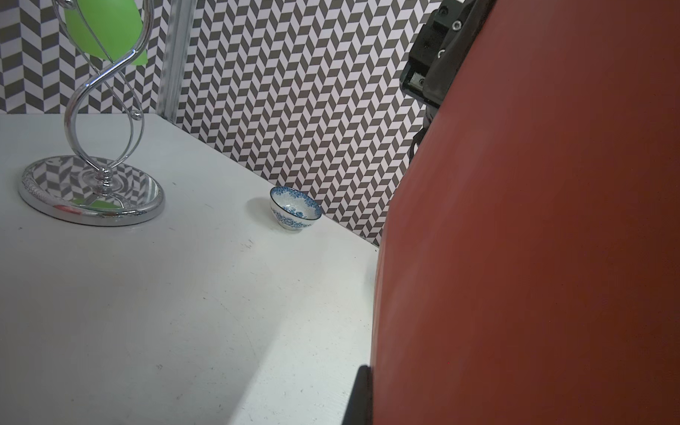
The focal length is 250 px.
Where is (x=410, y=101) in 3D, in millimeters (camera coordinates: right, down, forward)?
(189, -266, 654)

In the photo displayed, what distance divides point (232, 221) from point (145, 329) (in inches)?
9.60

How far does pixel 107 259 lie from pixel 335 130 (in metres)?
0.544

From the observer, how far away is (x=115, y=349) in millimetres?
268

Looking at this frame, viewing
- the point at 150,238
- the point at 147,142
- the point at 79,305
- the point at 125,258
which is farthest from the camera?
the point at 147,142

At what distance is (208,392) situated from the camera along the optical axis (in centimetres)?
26.8

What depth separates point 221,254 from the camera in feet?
1.419

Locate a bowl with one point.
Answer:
[295,213]

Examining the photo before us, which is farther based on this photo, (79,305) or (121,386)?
(79,305)

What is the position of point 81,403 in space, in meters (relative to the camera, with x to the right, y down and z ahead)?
(-0.221, 0.153, 0.227)

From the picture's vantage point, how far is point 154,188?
0.461 m

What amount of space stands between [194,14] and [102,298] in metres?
0.677

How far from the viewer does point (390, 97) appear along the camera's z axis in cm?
66.3

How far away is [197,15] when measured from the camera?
0.691m

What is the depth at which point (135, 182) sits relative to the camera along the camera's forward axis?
45.1 cm

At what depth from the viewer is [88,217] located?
369 millimetres

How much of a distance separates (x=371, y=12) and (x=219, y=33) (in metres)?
0.385

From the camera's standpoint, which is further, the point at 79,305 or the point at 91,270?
the point at 91,270
